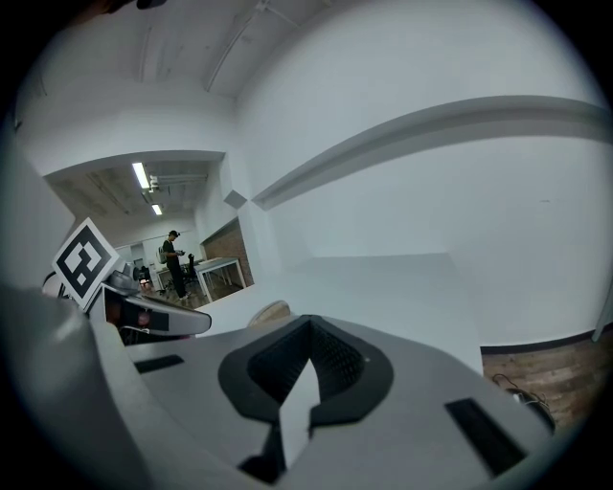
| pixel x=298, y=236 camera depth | 1.374 m. |
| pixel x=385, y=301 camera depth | 0.428 m. |
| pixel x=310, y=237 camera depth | 1.273 m. |
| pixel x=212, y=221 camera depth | 3.105 m. |
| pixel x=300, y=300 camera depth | 0.581 m. |
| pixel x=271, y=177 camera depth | 1.215 m. |
